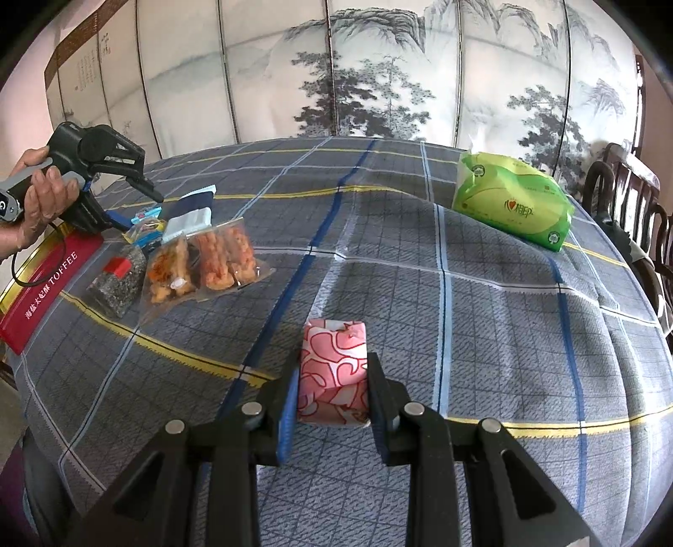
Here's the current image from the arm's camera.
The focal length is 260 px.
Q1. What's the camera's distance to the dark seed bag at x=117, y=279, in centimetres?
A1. The dark seed bag at x=117, y=279 sits about 15.7 cm away.

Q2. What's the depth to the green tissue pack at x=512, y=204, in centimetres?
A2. I'd estimate 19.4 cm.

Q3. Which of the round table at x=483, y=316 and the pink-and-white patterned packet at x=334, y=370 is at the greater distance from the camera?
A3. The round table is the more distant one.

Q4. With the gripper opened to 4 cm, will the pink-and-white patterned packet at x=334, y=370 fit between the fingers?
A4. yes

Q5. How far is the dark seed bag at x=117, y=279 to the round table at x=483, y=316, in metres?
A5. Best guess: 0.275 m.

